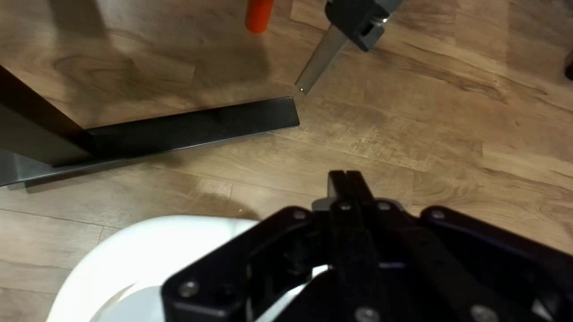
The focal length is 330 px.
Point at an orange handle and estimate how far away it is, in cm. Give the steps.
Location: (258, 15)
Opposite edges: (245, 13), (270, 18)
Span in pixels = √((270 - 245)² + (18 - 13)²) = 25 px
Actual span ≈ 6.2 cm
Distance from the camera = focal length × actual span / span in pixels = 330 × 6.2 / 25 = 81.8 cm
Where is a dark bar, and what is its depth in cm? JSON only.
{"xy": [196, 125], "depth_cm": 78.4}
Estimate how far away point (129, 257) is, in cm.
22.1
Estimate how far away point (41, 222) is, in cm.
69.4
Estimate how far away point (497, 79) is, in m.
1.06
